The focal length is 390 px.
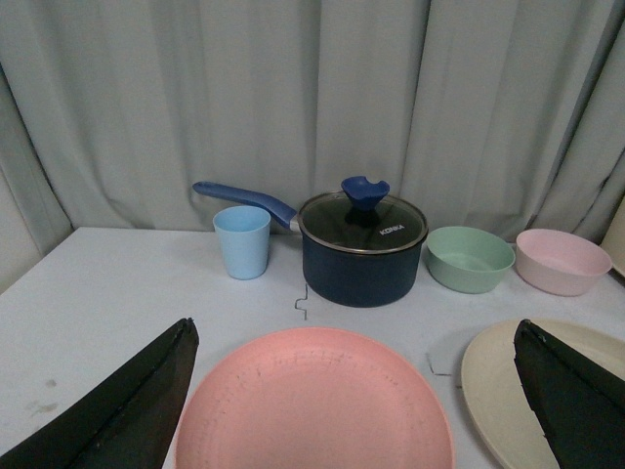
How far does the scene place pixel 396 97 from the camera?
1.651 feet

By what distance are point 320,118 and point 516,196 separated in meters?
0.326

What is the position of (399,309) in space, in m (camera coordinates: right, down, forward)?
(0.113, 0.089, 0.505)

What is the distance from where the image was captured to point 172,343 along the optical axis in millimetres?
87

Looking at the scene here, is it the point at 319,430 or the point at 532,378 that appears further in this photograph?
the point at 319,430

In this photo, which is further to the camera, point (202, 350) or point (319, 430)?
point (202, 350)

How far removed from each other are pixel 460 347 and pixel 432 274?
0.133 meters

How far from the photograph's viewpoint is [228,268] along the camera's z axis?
21.51 inches

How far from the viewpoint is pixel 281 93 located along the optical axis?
50.7cm

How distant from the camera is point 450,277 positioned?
528mm

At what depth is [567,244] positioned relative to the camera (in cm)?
59.0

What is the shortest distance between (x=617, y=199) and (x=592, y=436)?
2.131ft

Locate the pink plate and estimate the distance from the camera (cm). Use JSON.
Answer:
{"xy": [312, 406], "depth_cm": 37.4}

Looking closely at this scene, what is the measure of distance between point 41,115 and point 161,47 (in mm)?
203

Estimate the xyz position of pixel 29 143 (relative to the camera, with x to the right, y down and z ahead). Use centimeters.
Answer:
(-40.7, -14.0, 55.5)

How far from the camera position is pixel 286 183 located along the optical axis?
0.583m

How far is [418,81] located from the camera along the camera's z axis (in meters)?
0.492

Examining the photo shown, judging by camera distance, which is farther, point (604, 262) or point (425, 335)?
point (604, 262)

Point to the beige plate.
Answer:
(499, 382)
